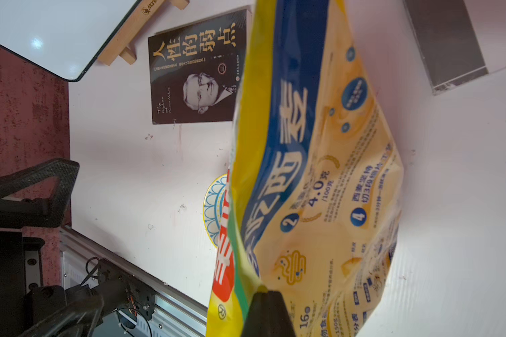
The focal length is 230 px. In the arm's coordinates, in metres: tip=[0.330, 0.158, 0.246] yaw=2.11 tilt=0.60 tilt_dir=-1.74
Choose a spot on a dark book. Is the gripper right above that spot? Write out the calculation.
Dark book: at (197, 69)
Going straight down, the gripper lands at: (346, 203)
Error right in the picture ≈ -0.234 m
Error up in the picture ≈ 0.187 m
Picture right, in the arm's axes = (cos(yaw), sin(yaw)) = (cos(2.11), sin(2.11)) = (-0.513, 0.858)
Picture up, in the arm's axes = (-sin(yaw), cos(yaw)) = (-0.858, -0.513)
Move = error right × picture right + error up × picture up = -0.234 × (-0.513, 0.858) + 0.187 × (-0.858, -0.513) = (-0.040, -0.297) m
Goal = tip + move = (0.330, 0.158) + (-0.040, -0.297) = (0.290, -0.139) m
Length of the move = √((-0.040)² + (-0.297)²) = 0.300 m
Lined up (within 0.02 m)? 0.300 ≥ 0.02, so no
